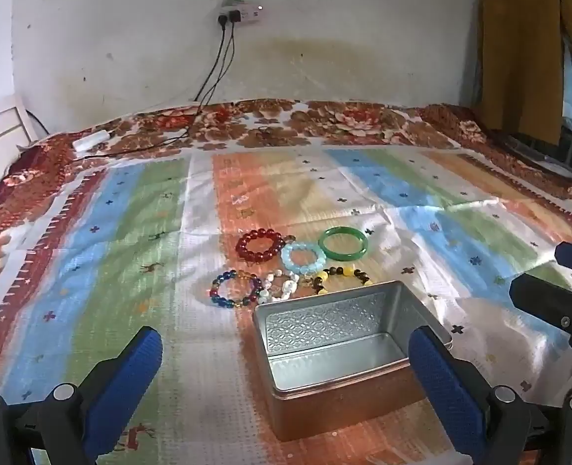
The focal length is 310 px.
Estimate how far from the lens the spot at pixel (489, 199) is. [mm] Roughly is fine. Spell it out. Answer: six hundred ten millimetres
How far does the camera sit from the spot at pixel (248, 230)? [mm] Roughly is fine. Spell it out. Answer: four hundred seventy-nine millimetres
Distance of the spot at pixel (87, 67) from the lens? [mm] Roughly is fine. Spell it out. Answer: eight hundred seventy-five millimetres
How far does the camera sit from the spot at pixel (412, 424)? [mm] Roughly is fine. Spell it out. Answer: one hundred ninety-nine millimetres
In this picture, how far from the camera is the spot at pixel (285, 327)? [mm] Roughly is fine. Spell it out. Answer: two hundred fifty-seven millimetres
